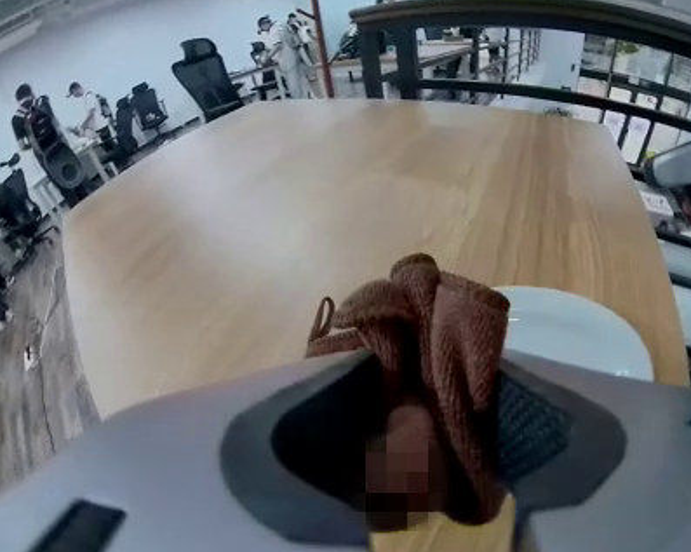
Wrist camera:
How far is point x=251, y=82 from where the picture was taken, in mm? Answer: roughly 4151 millimeters
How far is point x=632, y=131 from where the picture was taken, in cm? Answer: roughly 178.8 centimeters
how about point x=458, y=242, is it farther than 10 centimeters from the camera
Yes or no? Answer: yes
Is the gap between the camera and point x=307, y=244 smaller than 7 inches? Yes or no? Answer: no
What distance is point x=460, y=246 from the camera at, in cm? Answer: roughly 25.4 centimeters
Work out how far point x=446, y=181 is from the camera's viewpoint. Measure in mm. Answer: roughly 331 millimeters
